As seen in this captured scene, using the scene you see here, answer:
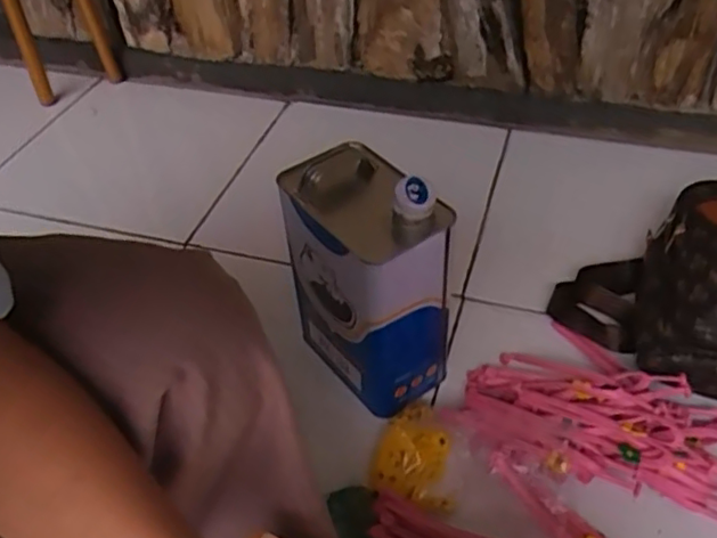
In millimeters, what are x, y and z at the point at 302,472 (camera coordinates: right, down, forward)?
(-33, 122, 403)

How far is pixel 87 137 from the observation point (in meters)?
1.343

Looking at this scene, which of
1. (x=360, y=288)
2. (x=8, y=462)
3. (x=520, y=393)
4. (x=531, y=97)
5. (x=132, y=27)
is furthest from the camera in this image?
(x=132, y=27)

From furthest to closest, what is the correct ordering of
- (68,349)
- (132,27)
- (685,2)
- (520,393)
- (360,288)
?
(132,27) → (685,2) → (520,393) → (360,288) → (68,349)

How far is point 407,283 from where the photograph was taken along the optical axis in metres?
0.593

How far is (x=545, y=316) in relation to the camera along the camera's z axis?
0.808 meters

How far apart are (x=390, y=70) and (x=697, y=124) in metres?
0.470

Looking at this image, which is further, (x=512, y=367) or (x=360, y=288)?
(x=512, y=367)

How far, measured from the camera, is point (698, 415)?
0.691m

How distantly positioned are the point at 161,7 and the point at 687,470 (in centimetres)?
102.4

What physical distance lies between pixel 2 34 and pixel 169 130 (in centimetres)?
31.4

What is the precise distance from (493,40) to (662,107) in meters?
0.269

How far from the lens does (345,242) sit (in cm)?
59.1

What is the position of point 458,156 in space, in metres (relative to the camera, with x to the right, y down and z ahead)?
(0.164, -0.183, 1.093)

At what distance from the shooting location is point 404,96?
109.1cm

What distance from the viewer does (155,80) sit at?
121.7 cm

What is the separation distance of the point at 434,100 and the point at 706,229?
19.69 inches

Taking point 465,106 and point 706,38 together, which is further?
point 465,106

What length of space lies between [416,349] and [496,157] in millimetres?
507

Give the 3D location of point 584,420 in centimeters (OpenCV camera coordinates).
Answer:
(22.0, 14.7, 65.1)

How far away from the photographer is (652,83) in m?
0.965

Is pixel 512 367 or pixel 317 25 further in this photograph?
pixel 317 25

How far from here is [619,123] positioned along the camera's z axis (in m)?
1.006
